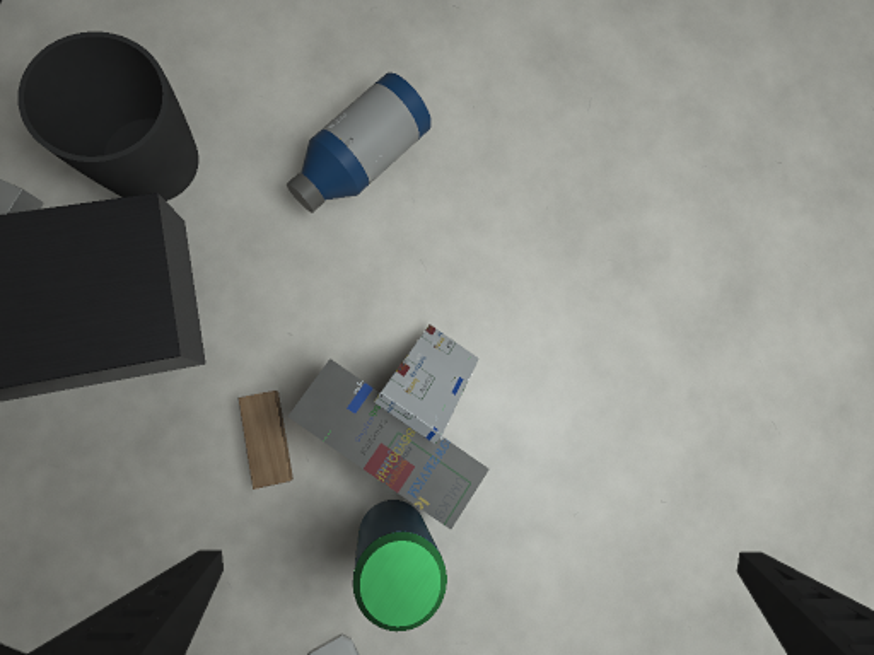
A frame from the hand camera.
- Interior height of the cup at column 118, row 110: 0.09 m
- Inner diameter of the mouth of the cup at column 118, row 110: 0.09 m
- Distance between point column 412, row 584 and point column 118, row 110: 0.42 m
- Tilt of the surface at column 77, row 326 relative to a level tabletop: 0°
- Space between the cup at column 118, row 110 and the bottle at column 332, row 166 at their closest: 0.08 m
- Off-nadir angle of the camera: 11°
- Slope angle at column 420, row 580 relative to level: 0°
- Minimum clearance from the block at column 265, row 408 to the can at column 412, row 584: 0.06 m
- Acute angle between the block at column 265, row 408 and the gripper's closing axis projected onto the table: 78°
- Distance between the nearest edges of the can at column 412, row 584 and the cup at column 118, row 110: 0.29 m
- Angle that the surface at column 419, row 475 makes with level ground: 0°
